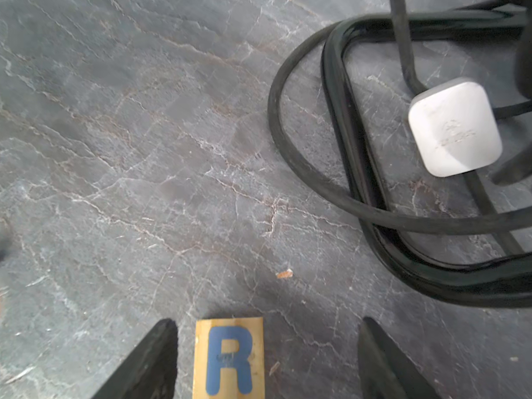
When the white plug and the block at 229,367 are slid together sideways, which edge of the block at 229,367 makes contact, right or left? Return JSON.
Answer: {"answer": "right"}
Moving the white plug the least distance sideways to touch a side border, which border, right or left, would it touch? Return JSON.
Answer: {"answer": "right"}
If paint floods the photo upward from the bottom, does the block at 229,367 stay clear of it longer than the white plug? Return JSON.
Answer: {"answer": "no"}
